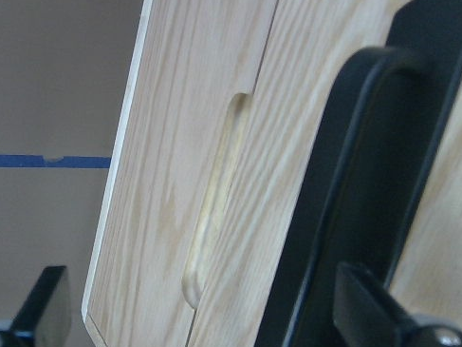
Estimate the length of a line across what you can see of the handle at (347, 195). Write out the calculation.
Physical size ≈ 3.9 cm
Edge pixels: (304, 181), (411, 218)
Size in pixels = sqrt((411 - 304)^2 + (218 - 181)^2) = 113 px
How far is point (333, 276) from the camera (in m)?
0.144
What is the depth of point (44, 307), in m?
0.117
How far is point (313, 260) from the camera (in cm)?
14.1
